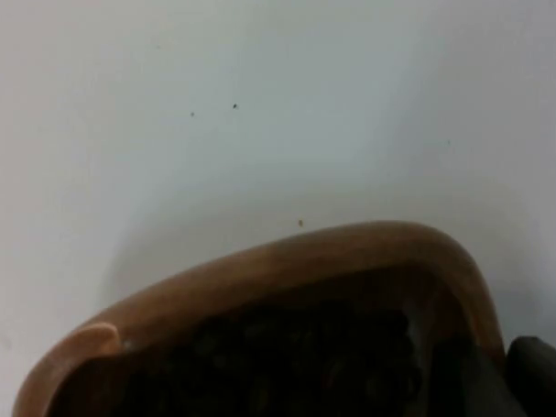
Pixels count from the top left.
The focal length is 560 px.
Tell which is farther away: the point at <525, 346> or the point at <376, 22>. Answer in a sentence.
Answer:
The point at <376, 22> is further away.
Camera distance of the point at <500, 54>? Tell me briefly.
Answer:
Close to 152 millimetres.
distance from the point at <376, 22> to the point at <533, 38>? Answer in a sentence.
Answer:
That's roughly 42 millimetres.
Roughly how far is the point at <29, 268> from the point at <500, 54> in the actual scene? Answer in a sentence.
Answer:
The distance is about 138 millimetres.
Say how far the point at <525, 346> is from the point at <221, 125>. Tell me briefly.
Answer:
92 millimetres
